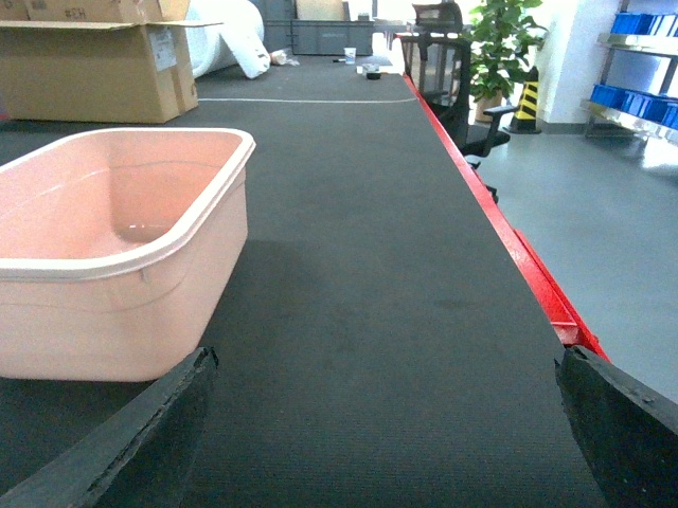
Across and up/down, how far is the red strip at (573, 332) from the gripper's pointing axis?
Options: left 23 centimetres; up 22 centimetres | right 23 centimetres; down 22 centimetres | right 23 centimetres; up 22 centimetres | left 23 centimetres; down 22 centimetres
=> right 23 centimetres; down 22 centimetres
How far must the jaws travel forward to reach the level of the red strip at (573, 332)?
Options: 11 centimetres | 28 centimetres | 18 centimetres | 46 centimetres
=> 28 centimetres
